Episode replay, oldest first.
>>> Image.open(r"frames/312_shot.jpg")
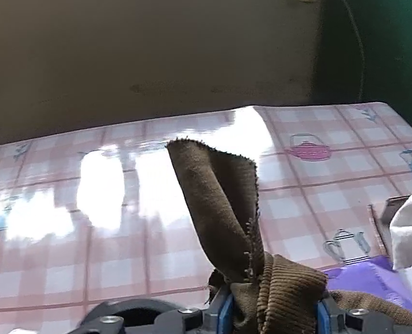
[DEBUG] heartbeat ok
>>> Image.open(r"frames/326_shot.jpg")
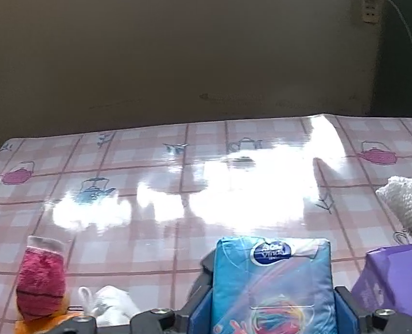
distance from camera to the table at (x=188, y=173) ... 51 centimeters.
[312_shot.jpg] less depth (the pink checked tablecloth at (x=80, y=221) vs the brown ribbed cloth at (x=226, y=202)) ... The brown ribbed cloth.
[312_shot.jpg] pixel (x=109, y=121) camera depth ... 116 centimeters.
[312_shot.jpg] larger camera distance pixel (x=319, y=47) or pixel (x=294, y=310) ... Pixel (x=319, y=47).
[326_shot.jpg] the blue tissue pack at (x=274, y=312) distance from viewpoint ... 12 centimeters.
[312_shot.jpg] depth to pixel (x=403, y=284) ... 24 centimeters.
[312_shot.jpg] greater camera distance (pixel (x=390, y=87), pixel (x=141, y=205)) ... Pixel (x=390, y=87).
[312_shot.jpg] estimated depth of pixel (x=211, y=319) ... 10 centimeters.
